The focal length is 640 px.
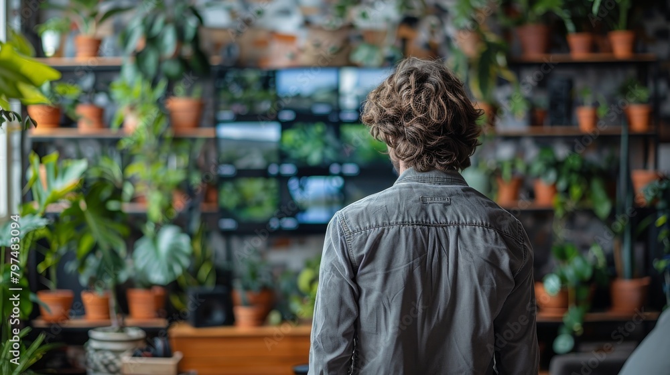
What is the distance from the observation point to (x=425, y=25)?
420 cm

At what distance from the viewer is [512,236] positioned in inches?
50.5

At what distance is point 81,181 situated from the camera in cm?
310

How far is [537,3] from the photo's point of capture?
12.8ft

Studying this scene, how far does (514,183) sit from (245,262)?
5.90 feet

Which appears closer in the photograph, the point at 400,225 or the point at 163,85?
the point at 400,225

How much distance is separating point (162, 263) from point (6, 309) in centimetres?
117

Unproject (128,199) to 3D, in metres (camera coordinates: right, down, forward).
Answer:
(-1.34, 0.08, 4.11)

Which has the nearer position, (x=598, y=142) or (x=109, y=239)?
(x=109, y=239)

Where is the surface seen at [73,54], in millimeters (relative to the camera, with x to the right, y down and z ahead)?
(-1762, -896, 4281)

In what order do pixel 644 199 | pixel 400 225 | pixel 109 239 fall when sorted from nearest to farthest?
pixel 400 225 → pixel 109 239 → pixel 644 199

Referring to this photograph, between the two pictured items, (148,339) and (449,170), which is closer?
(449,170)

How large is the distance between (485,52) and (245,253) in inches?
79.2

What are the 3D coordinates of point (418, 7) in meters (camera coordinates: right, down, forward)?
(0.55, -1.20, 4.21)

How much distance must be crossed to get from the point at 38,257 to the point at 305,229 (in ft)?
5.68

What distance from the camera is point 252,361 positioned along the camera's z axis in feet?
12.7

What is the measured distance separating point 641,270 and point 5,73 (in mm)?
3864

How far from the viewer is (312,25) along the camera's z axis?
4.22 m

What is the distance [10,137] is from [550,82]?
3.46 meters

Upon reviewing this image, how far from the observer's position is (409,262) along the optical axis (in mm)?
1225

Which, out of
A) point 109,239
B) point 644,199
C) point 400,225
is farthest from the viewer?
point 644,199

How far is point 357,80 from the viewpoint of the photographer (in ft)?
13.3

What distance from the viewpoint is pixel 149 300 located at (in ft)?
13.0
